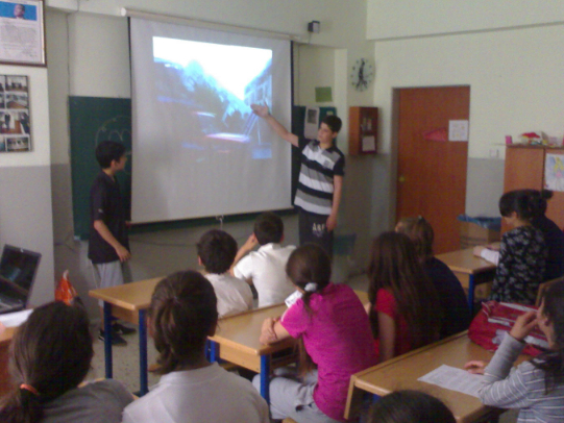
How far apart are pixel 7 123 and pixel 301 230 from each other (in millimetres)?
2558

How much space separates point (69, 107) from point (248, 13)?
1859 millimetres

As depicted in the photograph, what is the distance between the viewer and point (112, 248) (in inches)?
167

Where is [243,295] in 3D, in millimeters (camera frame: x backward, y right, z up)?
(-2917, -191, -416)

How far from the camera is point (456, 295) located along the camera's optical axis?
8.99ft

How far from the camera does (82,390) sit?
142 centimetres

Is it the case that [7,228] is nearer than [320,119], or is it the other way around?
[7,228]

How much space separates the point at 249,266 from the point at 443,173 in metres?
3.76

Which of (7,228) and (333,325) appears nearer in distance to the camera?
(333,325)

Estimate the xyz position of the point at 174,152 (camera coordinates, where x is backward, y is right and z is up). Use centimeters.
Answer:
(-488, -89, 49)

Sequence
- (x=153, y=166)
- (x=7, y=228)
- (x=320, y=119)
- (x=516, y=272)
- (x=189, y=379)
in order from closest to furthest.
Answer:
(x=189, y=379)
(x=516, y=272)
(x=7, y=228)
(x=153, y=166)
(x=320, y=119)

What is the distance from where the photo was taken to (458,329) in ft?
9.12

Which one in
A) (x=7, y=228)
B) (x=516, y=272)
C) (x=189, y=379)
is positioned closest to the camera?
(x=189, y=379)

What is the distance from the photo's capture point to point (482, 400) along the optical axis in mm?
1848

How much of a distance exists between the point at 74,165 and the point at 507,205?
300cm

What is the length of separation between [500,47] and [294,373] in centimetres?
425

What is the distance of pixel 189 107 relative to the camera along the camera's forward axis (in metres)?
4.93

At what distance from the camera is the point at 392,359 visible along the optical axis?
2.28 m

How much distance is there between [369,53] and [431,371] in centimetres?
491

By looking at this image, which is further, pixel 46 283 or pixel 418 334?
pixel 46 283

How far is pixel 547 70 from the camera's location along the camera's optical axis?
5312 mm

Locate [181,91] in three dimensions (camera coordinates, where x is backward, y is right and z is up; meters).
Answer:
(-4.86, -0.83, 1.00)

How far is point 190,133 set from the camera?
4.97 meters
